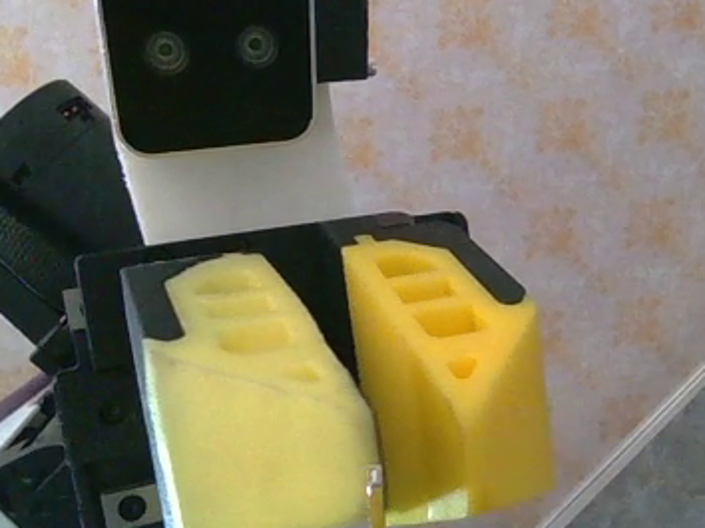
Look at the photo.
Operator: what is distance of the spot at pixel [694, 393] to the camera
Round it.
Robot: 25 in
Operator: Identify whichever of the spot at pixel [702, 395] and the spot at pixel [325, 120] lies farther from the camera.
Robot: the spot at pixel [702, 395]
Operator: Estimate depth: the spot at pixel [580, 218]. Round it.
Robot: 27 in
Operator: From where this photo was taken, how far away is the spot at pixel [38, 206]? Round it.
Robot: 10 in
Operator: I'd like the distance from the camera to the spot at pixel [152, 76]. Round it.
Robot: 6 in
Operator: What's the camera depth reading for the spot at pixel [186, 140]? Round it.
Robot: 7 in
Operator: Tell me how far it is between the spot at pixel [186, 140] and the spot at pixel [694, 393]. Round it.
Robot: 23 in
